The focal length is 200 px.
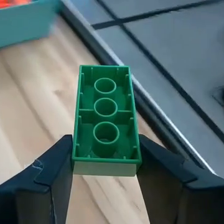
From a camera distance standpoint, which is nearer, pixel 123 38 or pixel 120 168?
pixel 120 168

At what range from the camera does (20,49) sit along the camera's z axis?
31.1 centimetres

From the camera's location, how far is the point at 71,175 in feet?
0.29

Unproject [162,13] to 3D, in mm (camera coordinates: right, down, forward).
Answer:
(518, -1035, 2177)

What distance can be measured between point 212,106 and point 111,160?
68.92 inches

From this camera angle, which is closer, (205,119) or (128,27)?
(205,119)

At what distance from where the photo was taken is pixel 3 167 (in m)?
0.22

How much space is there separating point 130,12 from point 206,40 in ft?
2.68

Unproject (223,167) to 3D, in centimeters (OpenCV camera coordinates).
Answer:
(71.5, 36.0, 139.4)

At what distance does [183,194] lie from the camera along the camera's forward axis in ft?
0.21

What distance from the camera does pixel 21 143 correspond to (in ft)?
0.79

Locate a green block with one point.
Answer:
(106,115)

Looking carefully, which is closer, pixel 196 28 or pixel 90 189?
pixel 90 189

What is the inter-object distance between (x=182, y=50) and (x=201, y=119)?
737mm

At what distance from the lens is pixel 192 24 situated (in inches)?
88.05

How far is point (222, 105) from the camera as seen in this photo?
5.594 ft

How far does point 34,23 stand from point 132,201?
0.28m

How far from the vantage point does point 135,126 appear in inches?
4.06
